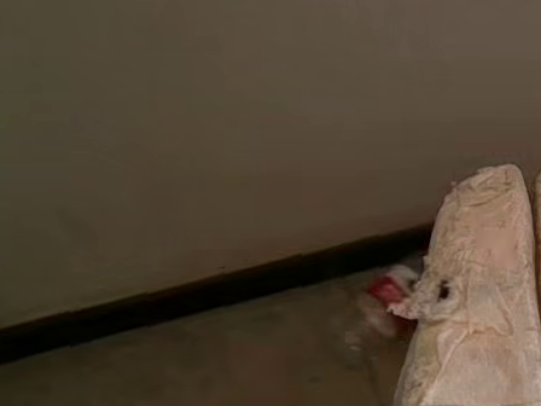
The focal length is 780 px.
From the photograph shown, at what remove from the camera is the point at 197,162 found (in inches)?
34.04

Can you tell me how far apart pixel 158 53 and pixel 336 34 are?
0.166 meters

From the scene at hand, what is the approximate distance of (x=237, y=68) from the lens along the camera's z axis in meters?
0.793

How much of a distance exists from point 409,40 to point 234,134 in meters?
0.205

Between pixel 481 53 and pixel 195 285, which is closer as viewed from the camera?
pixel 481 53

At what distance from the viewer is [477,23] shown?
31.17 inches

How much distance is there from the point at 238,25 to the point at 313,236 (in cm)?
29.8

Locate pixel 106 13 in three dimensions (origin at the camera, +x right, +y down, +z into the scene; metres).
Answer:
(-0.135, -0.163, 0.742)

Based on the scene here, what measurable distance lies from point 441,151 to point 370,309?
0.210 metres

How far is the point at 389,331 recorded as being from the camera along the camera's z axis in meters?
0.907

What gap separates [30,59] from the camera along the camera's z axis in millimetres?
763

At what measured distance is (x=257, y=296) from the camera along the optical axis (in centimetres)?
99.9

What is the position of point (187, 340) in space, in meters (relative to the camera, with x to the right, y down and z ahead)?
(-0.092, 0.164, 0.970)

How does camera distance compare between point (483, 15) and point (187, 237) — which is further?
point (187, 237)

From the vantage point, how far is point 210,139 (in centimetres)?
84.6

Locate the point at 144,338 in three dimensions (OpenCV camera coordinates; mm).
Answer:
(-143, 163, 988)

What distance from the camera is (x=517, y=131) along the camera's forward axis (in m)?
0.897

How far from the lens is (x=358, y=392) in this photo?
0.865 m

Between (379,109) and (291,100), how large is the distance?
0.316ft

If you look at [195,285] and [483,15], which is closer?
[483,15]

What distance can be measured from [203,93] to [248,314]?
30.0 centimetres
